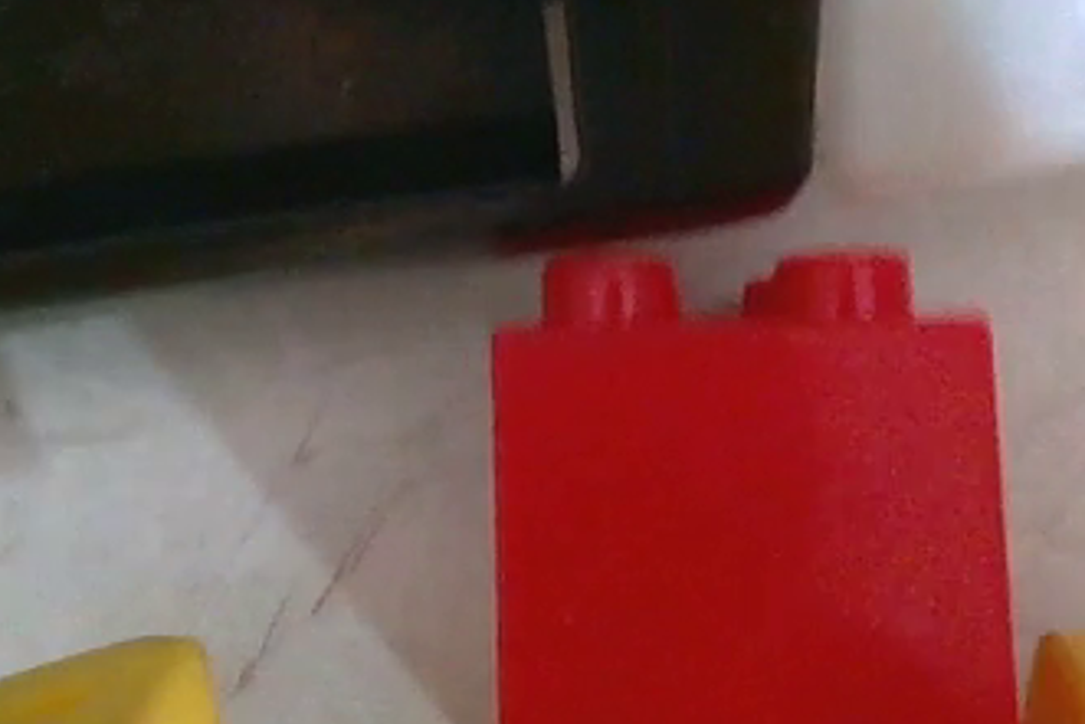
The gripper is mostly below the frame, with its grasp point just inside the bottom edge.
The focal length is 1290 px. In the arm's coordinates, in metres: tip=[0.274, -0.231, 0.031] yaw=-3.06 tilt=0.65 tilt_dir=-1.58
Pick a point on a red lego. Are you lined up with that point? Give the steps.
Red lego: pixel (758, 647)
Where the gripper would land if lowered straight down: (618, 707)
Offset right in the image ≈ 0.007 m
Offset up in the image ≈ 0.006 m
Image right, in the arm's axes = (cos(yaw), sin(yaw)) = (cos(-3.06), sin(-3.06)) = (-0.997, -0.082)
Image up, in the arm's axes = (-sin(yaw), cos(yaw)) = (0.082, -0.997)
Move = offset right · image right + offset up · image up = 0.007 · (-0.997, -0.082) + 0.006 · (0.082, -0.997) = (-0.006, -0.007) m
New position = tip + move = (0.274, -0.231) + (-0.006, -0.007) = (0.268, -0.238) m
Distance to move = √((-0.006)² + (-0.007)²) = 0.009 m
Lined up (within 0.02 m)? 0.009 < 0.02, so yes
